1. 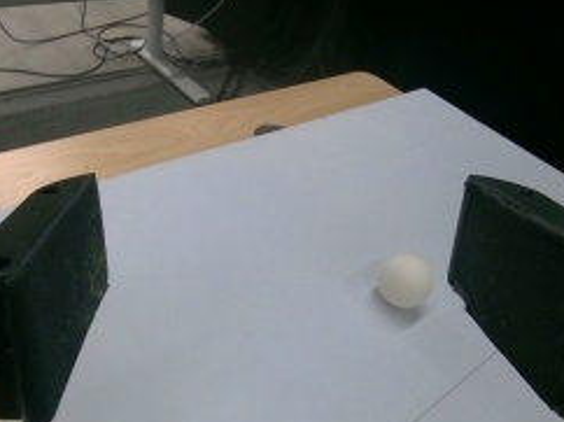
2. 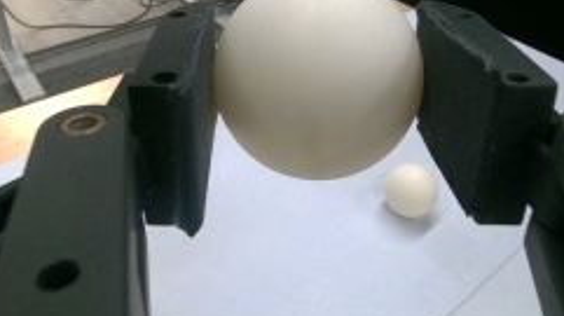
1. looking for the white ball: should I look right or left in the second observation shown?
right
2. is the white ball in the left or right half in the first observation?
right
